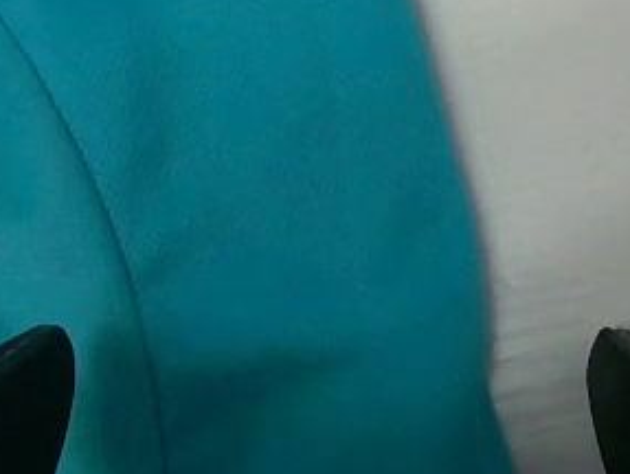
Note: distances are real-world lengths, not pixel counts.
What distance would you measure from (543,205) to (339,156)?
0.038m

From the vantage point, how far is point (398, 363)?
0.502ft

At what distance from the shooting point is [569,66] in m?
0.154

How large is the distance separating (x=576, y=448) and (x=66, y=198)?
0.345 feet

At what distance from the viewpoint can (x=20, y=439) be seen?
127 millimetres

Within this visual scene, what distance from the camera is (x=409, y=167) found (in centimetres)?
15.8

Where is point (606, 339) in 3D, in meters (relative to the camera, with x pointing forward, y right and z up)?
(0.137, 0.047, -0.016)

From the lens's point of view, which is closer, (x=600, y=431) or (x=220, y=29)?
(x=600, y=431)

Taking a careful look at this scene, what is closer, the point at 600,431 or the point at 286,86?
the point at 600,431

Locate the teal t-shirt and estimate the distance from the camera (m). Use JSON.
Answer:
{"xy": [183, 251], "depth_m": 0.165}

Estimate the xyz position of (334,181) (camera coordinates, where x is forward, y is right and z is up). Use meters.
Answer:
(0.161, 0.004, 0.010)

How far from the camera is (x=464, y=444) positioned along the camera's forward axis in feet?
0.485

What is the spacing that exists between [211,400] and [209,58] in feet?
0.216

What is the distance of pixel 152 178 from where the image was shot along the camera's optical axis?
16.8 centimetres

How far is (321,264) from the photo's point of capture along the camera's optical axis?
6.28 inches

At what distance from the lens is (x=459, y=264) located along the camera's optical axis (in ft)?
0.503
